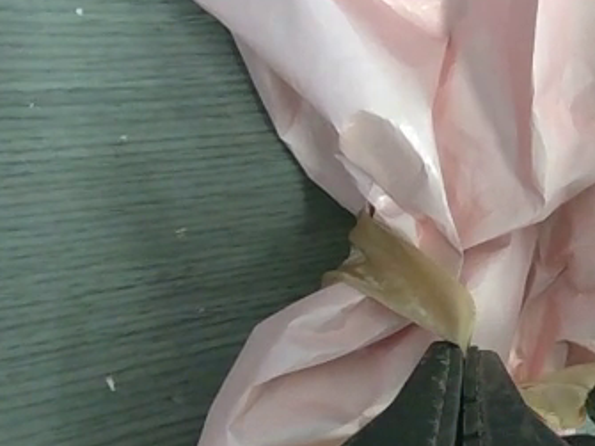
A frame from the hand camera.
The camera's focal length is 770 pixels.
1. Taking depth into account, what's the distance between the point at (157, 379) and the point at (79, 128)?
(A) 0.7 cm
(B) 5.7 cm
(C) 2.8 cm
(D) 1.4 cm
(B)
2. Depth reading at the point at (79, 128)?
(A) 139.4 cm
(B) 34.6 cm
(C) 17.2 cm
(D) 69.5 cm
(C)
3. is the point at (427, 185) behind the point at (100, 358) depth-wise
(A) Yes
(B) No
(B)
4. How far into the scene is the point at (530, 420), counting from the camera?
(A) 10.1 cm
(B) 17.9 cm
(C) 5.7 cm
(A)
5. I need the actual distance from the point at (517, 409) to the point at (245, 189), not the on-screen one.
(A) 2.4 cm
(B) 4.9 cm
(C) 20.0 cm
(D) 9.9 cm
(D)
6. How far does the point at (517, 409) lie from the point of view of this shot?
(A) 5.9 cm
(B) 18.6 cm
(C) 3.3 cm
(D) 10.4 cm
(D)
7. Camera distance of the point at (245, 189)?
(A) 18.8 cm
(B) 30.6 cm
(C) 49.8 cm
(A)
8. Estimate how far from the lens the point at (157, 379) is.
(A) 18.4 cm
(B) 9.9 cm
(A)
